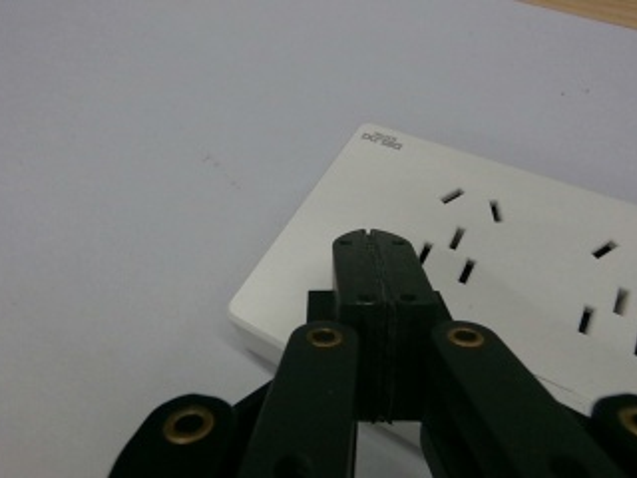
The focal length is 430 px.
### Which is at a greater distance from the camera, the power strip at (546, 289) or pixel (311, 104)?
pixel (311, 104)

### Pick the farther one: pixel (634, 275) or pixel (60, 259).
pixel (60, 259)

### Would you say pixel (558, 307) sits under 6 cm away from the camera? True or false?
False.

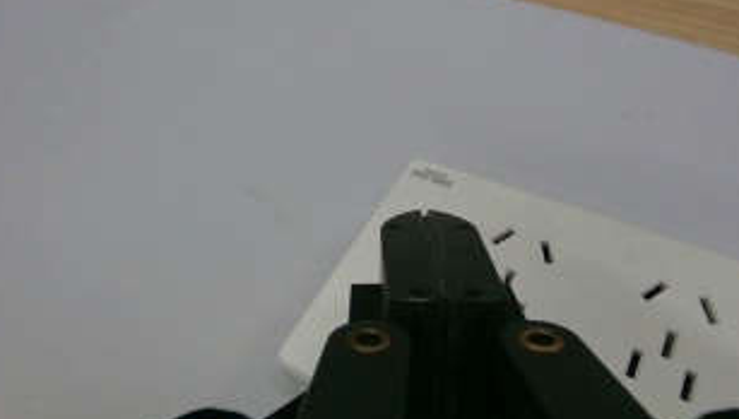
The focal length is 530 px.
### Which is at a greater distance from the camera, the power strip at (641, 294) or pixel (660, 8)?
pixel (660, 8)

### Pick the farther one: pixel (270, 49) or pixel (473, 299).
pixel (270, 49)

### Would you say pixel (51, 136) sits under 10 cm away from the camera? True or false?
False.

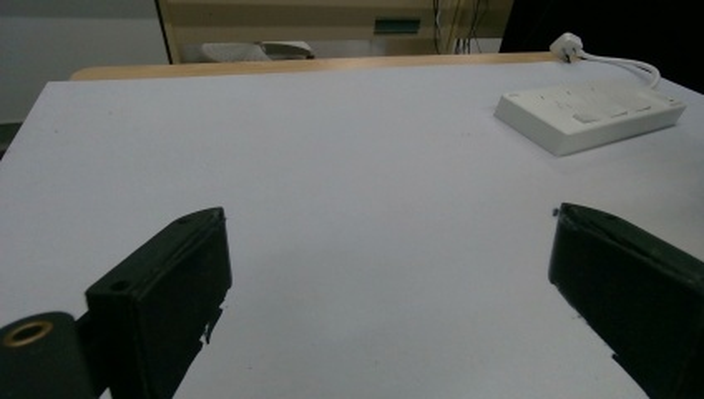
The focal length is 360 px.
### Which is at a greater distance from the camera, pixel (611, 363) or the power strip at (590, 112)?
power strip at (590, 112)

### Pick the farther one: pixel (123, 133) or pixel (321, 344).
pixel (123, 133)

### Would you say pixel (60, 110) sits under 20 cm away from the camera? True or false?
False.

